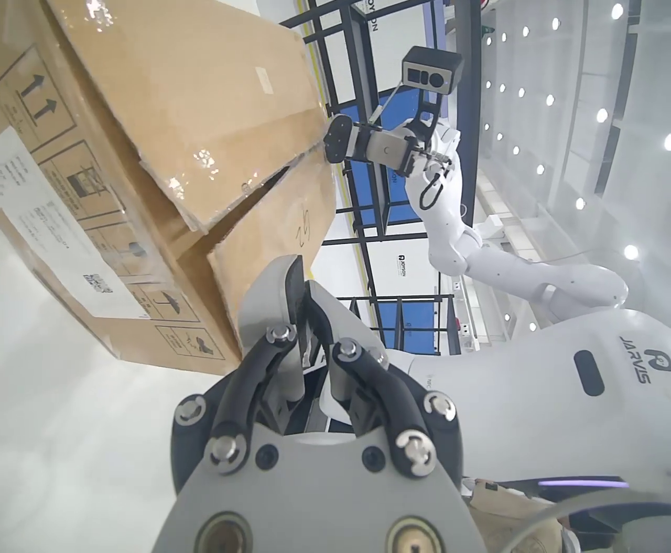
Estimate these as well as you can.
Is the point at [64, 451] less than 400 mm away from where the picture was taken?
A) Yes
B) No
A)
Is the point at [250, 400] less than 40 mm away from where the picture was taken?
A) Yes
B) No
B)
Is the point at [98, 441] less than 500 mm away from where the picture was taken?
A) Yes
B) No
A)
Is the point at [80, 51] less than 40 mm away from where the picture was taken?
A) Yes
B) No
B)
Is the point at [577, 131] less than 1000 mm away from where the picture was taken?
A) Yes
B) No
B)
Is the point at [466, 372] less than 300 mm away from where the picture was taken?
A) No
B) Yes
A)
